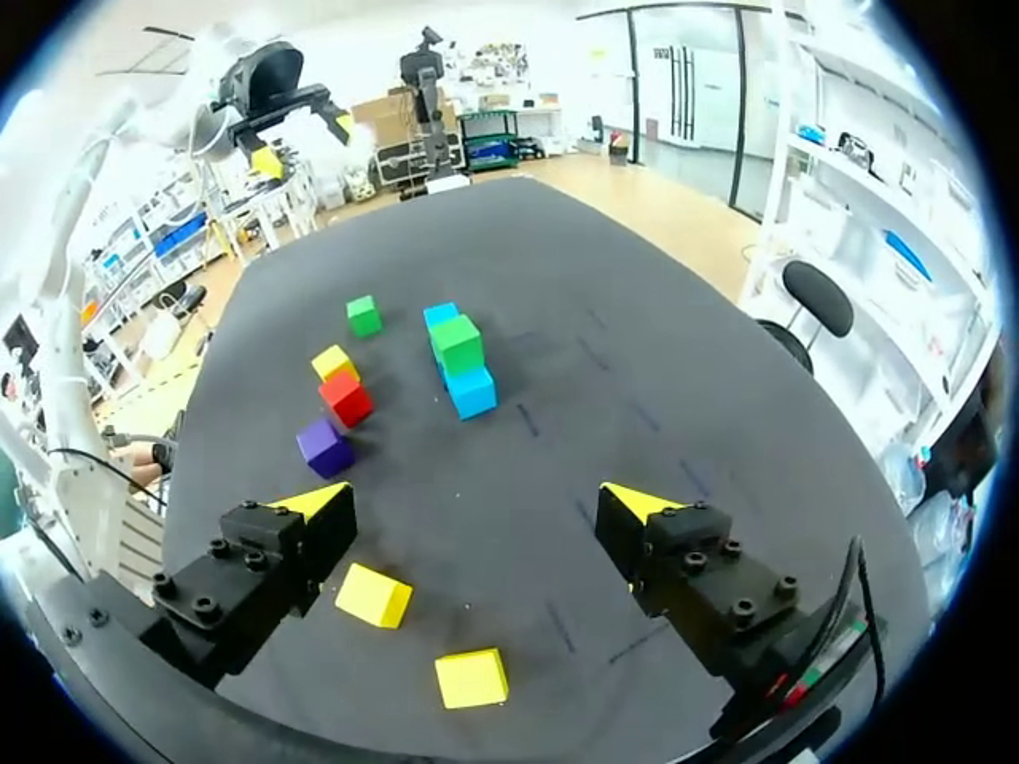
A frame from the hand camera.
Query: Which would a tape measure from the camera show a smaller reading for, the green cube at (457, 349) or the yellow cube at (376, 597)?
Options: the yellow cube | the green cube
Result: the yellow cube
Query: Should a rope on the red cube at (341, 390) be pulled leftwards to centre it in the frame?
Options: no | yes
Result: no
Query: If you guide a person facing the camera toward the red cube at (341, 390) by clock directions, with 12 straight ahead, is it closer to 3 o'clock or 9 o'clock?
Options: 9 o'clock | 3 o'clock
Result: 3 o'clock
Query: For a loop over y counting up from 0 in top-left-origin pixel coordinates, which is reached first, the yellow cube at (376, 597) or the green cube at (457, 349)?
Options: the green cube | the yellow cube
Result: the green cube
